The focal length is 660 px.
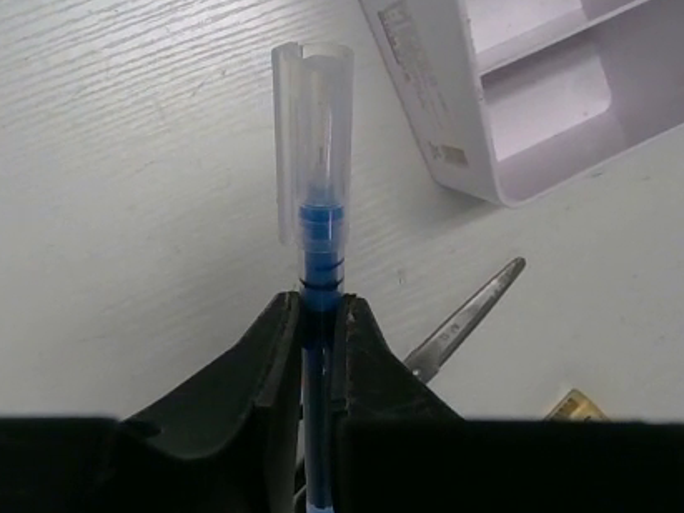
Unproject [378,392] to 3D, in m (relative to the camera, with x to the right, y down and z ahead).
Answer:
(0.005, 0.018, 0.089)

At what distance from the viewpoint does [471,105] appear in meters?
0.20

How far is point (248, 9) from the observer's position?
0.843 ft

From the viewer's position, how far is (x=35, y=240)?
259 mm

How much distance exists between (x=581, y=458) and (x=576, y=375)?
302mm

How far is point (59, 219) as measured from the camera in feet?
0.85

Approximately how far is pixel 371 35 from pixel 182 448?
23.1cm

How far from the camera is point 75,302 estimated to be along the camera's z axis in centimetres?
26.6

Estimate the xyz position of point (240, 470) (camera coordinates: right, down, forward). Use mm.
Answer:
(-10, 21, 64)

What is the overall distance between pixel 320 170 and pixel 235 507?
0.253ft

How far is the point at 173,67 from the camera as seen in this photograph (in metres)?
0.26

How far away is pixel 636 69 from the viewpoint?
0.26m

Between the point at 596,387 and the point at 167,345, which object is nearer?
the point at 167,345

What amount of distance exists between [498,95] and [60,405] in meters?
0.23

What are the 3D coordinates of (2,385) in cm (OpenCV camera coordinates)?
(-13.8, 5.2, 26.7)

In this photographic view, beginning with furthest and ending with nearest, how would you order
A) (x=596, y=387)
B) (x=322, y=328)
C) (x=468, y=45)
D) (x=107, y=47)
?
(x=596, y=387) → (x=107, y=47) → (x=468, y=45) → (x=322, y=328)

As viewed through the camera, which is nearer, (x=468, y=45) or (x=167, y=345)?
(x=468, y=45)

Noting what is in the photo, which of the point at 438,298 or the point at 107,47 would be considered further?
the point at 438,298

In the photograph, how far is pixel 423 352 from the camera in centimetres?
29.4

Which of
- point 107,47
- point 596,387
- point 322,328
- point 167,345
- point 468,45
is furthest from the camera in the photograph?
point 596,387

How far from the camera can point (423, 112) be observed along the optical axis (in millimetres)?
249

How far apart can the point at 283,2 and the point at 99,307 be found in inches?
5.69
